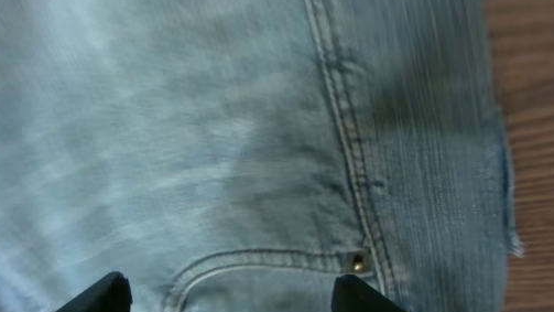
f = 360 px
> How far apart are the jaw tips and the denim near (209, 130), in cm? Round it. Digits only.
7
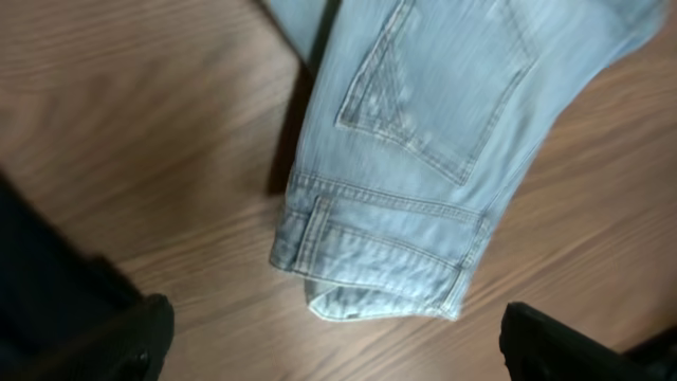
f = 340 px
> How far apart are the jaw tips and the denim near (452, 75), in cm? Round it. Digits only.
21
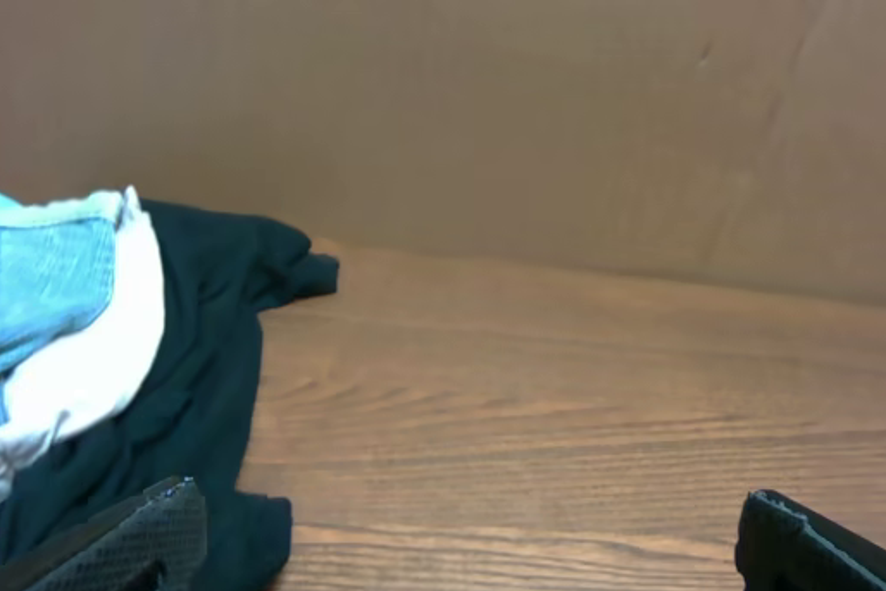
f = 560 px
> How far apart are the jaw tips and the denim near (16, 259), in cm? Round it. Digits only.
45
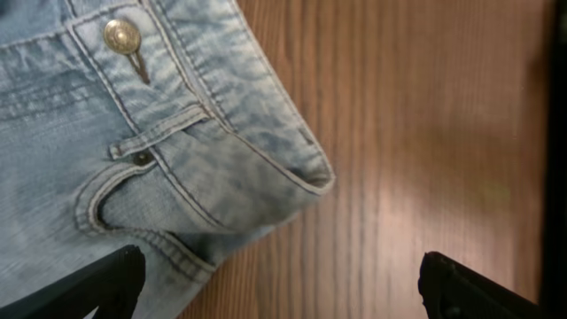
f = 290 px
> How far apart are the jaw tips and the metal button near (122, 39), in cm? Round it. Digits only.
15
